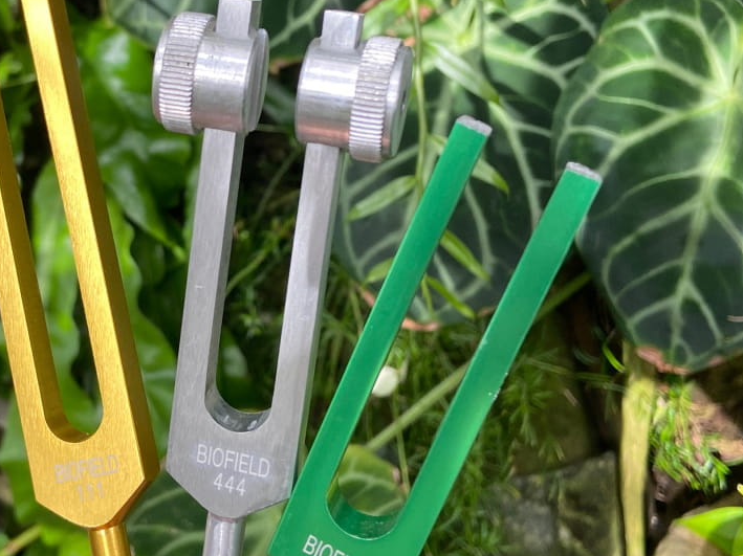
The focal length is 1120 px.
The distance of point x=194, y=412 from the silver knurled weight seen at x=353, y=92 is about 85 millimetres.
The distance of point x=683, y=49 from point x=674, y=268 is about 70 millimetres.
The silver knurled weight seen at x=353, y=92 has a depth from the camera of 243 millimetres.
Judging by eye, point x=674, y=268 is 361 millimetres from the camera.
